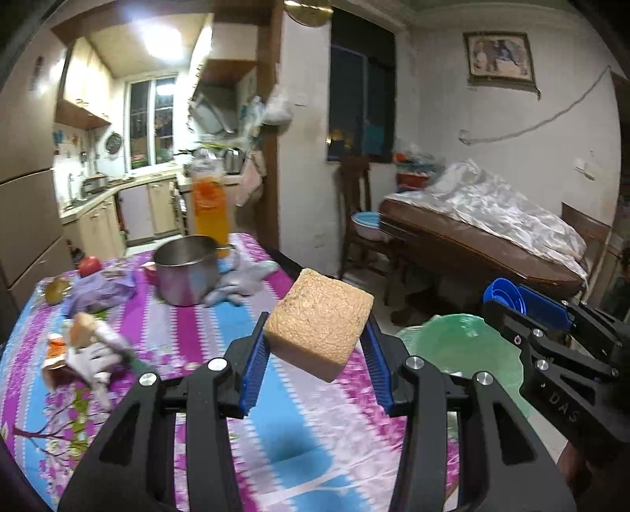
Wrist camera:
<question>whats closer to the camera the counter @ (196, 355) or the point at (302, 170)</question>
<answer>counter @ (196, 355)</answer>
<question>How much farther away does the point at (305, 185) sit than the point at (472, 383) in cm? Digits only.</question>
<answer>149.1</answer>
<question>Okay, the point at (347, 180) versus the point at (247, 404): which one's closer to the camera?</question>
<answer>point at (247, 404)</answer>
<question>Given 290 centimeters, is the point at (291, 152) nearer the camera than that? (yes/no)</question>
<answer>Yes.</answer>
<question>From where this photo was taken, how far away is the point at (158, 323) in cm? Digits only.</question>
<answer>34.5</answer>
